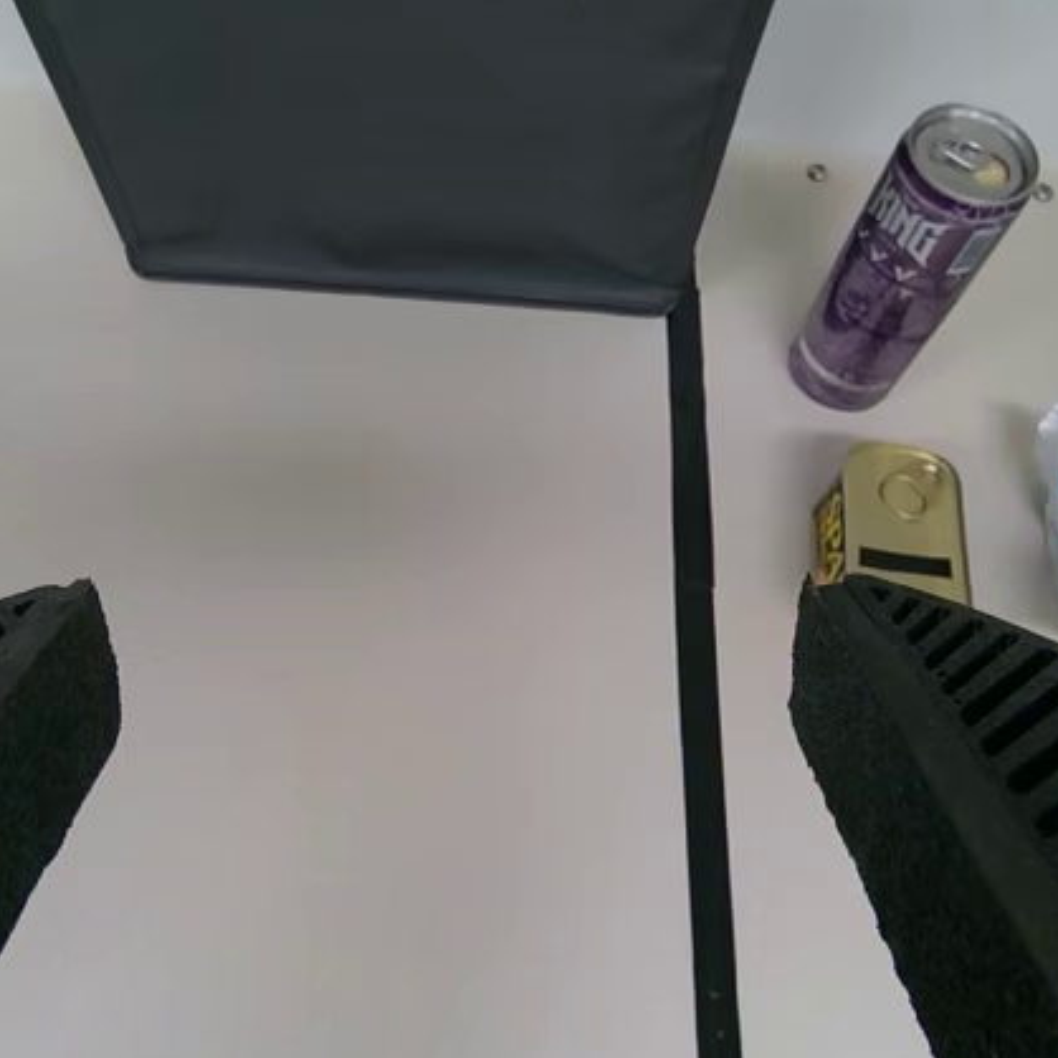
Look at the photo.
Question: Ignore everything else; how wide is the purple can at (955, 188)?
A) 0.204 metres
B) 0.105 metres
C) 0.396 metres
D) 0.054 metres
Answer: D

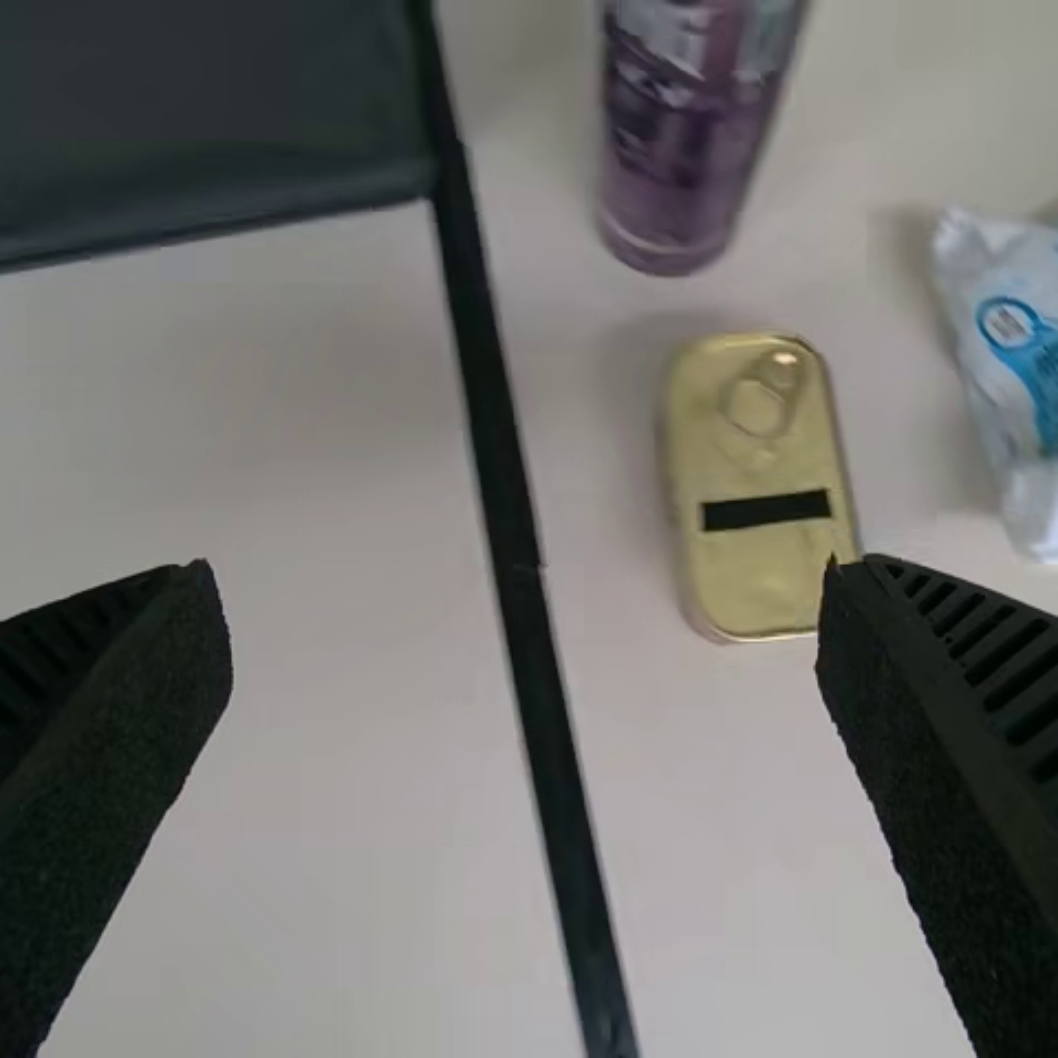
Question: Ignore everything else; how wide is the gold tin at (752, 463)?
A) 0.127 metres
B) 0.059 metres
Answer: B

